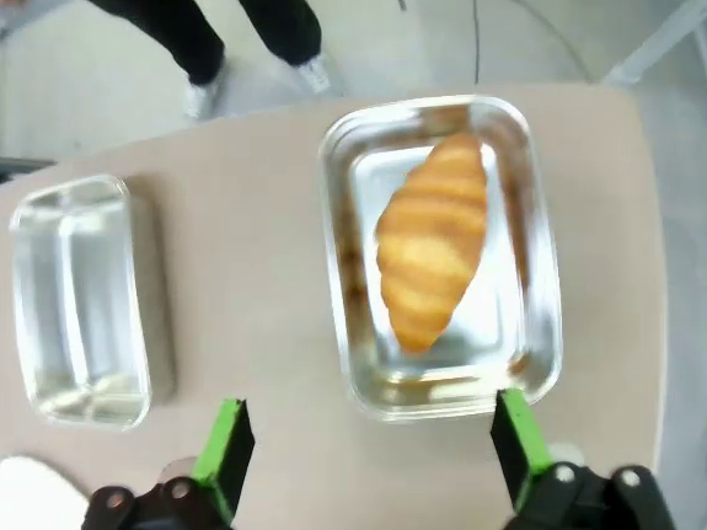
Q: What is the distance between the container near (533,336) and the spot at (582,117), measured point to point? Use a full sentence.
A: The distance from the container near (533,336) to the spot at (582,117) is 16.4 cm.
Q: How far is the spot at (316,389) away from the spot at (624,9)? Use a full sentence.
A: Measured in 3D, the distance from the spot at (316,389) to the spot at (624,9) is 149.8 cm.
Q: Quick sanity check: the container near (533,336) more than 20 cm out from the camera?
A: yes
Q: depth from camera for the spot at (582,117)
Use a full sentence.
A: In this image, the depth of the spot at (582,117) is roughly 28.6 cm.
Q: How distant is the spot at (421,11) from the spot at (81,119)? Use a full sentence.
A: Measured point to point, the spot at (81,119) and the spot at (421,11) are 121.4 cm apart.
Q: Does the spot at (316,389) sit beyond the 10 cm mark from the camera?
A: yes
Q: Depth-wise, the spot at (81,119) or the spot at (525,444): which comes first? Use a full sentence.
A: Of the two, the spot at (81,119) and the spot at (525,444), the one nearest the camera is the spot at (525,444).
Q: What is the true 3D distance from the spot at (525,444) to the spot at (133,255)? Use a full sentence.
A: A string stretched from the spot at (525,444) to the spot at (133,255) would measure 26.2 cm.
